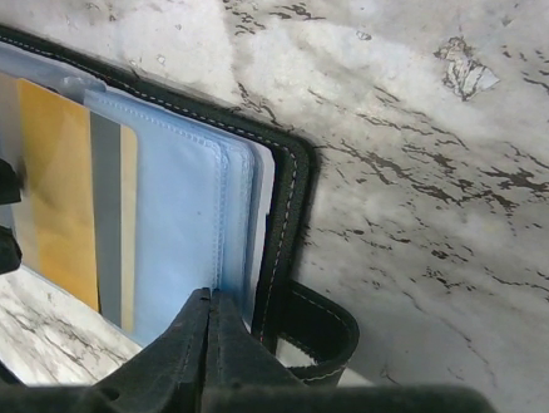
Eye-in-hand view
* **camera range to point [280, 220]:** 0.13 m
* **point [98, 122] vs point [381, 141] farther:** Point [98, 122]
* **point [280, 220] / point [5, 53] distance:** 0.11 m
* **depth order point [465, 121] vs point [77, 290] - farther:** Point [77, 290]
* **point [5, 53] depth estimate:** 0.16 m
